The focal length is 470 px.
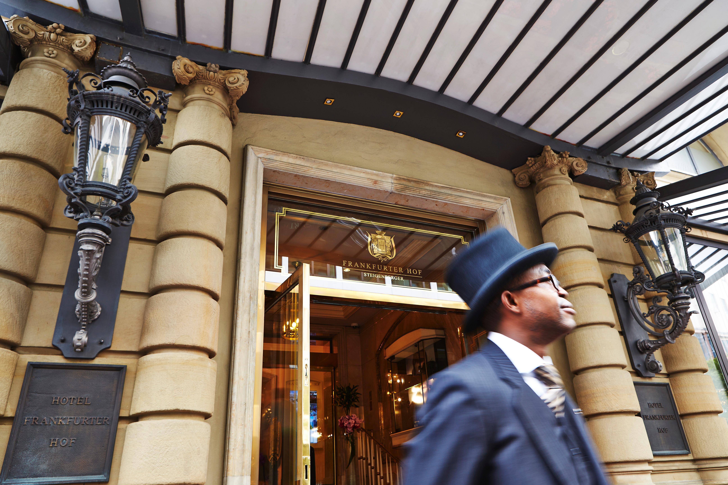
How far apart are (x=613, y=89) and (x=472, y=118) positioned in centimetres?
184

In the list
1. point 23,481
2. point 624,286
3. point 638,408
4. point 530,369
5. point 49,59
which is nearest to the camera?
point 530,369

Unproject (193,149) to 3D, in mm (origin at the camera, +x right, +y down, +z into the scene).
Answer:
(-1682, -920, 4594)

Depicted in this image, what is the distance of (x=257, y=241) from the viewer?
493 centimetres

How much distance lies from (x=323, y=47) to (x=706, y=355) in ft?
26.7

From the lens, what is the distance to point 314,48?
5.31 m

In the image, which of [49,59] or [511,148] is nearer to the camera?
[49,59]

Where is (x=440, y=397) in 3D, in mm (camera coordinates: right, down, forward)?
(196, 395, 1186)

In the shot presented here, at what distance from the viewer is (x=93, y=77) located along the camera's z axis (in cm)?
398

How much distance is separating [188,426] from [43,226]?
209 cm

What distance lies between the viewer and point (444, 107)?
6039 mm

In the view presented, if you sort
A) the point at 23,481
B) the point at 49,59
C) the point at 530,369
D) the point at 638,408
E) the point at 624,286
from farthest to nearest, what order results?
the point at 624,286
the point at 638,408
the point at 49,59
the point at 23,481
the point at 530,369

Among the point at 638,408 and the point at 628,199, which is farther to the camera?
the point at 628,199

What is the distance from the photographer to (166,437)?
136 inches

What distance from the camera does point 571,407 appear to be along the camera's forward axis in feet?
4.63

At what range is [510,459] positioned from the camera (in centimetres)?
111

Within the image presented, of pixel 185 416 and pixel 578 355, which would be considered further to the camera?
pixel 578 355

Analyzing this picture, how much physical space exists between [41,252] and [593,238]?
6.66m

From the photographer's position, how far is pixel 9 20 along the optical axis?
4320 mm

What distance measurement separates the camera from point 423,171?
636 cm

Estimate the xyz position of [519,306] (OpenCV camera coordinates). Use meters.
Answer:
(0.50, 0.20, 1.49)

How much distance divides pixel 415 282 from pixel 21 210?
170 inches

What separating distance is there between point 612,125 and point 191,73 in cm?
565
